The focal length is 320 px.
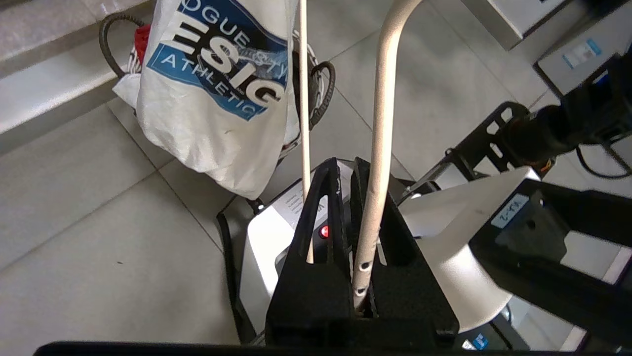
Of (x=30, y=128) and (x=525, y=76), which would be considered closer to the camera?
(x=30, y=128)

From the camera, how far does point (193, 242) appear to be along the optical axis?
2.848ft

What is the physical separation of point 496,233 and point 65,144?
99.1 cm

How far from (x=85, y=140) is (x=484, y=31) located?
1482 millimetres

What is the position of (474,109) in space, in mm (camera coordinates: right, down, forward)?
(603, -273, 1219)

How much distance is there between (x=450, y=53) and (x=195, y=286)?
121.2 cm

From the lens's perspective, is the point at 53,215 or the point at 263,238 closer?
the point at 263,238

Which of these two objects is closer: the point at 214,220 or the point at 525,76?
the point at 214,220

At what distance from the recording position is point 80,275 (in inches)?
30.64

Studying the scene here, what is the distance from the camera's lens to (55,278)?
30.01 inches

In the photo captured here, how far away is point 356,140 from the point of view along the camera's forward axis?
1054mm

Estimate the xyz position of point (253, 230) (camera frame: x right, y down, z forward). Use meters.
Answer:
(-0.122, 0.097, 0.642)

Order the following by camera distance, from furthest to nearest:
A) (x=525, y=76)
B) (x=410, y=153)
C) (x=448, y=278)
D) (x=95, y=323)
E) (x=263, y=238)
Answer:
(x=525, y=76), (x=410, y=153), (x=95, y=323), (x=263, y=238), (x=448, y=278)

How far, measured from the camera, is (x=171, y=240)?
85.4 centimetres

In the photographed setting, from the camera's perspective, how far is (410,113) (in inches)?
44.62

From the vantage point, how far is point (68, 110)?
2.690 feet

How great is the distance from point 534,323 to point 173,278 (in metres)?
1.168

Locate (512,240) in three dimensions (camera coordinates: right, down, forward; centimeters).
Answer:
(14.7, 4.4, 23.9)

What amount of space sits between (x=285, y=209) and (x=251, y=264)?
0.414 feet

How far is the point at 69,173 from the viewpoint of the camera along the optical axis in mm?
823

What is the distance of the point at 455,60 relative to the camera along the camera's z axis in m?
1.250

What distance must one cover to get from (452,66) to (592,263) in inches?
36.95

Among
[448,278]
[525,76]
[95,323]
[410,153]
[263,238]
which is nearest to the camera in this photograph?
[448,278]
